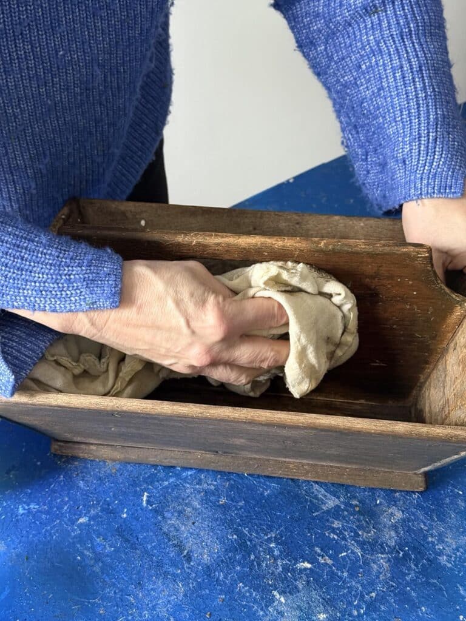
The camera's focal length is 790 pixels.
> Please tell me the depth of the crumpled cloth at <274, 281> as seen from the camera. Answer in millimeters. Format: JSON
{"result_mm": 656}
